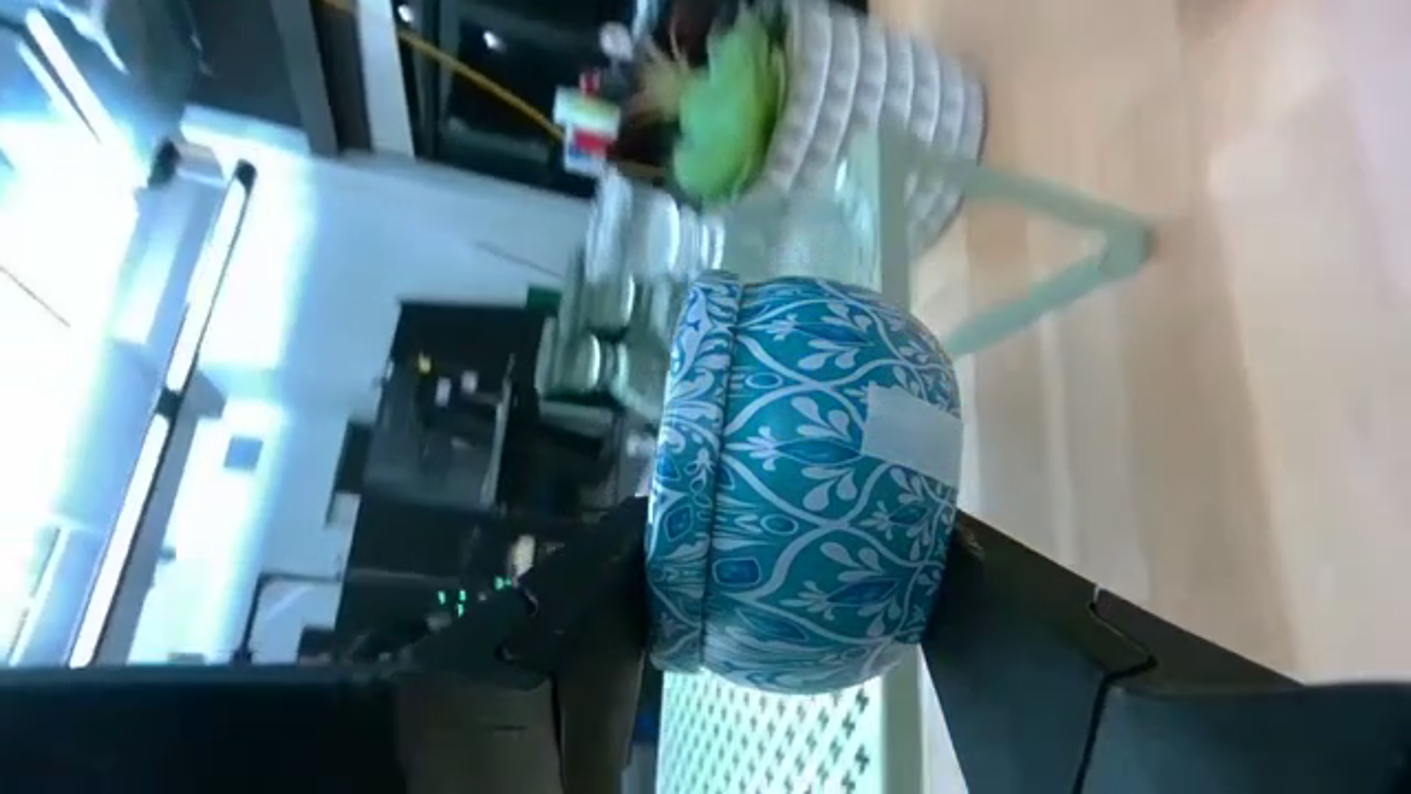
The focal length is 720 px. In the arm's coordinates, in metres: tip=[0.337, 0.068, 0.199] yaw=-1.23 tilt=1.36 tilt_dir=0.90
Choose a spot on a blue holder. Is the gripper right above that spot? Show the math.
Blue holder: at (805, 473)
Going straight down, the gripper lands: right of the image
Gap right in the image: about 0.027 m, after correcting for the viewing angle (in raw pixels, the point is left of the landing spot)
Gap up in the image: about -0.007 m
Image right, in the arm's axes = (cos(yaw), sin(yaw)) = (cos(-1.23), sin(-1.23)) = (0.334, -0.942)
Image up, in the arm's axes = (-sin(yaw), cos(yaw)) = (0.942, 0.334)
Move = gap right * image right + gap up * image up = 0.027 * (0.334, -0.942) + (-0.007) * (0.942, 0.334) = (0.002, -0.028) m
Target = tip + move = (0.337, 0.068) + (0.002, -0.028) = (0.339, 0.040) m
Length of the move = sqrt(0.002^2 + (-0.028)^2) = 0.028 m
Lined up (within 0.02 m)? 0.028 >= 0.02, so no
